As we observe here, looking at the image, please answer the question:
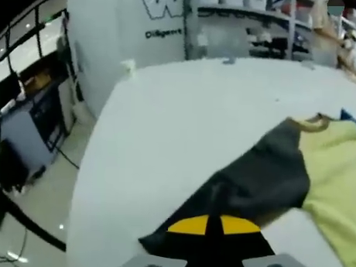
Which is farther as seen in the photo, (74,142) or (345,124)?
(74,142)

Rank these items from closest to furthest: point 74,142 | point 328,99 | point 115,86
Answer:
point 328,99, point 115,86, point 74,142

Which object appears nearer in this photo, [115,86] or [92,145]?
[92,145]

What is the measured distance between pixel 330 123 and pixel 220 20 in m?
2.587

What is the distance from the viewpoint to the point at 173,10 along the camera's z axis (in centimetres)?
196.8

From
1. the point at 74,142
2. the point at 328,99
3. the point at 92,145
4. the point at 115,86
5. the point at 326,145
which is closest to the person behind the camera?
the point at 326,145

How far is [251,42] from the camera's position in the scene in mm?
1958

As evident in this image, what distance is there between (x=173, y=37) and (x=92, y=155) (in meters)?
2.424

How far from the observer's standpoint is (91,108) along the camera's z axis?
2.291m

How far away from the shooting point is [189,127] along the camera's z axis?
0.328 metres

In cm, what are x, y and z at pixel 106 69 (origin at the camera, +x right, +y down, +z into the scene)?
(-105.2, -89.7, 208.1)

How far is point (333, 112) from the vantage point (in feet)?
1.068

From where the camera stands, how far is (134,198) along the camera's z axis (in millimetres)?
209

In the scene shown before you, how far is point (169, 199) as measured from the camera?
0.661ft

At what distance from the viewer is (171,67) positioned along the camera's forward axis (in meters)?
0.771

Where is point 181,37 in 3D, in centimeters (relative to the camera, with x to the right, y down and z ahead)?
(-0.9, -146.3, 222.3)

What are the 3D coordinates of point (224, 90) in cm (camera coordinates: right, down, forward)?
(13.2, -12.7, 46.1)

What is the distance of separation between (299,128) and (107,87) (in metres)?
2.431

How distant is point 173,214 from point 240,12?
8.961 ft

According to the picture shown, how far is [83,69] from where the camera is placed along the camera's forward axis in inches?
76.59

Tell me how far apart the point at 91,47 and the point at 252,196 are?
8.084 ft

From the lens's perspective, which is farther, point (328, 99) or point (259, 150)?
point (328, 99)

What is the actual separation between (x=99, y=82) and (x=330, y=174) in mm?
2540
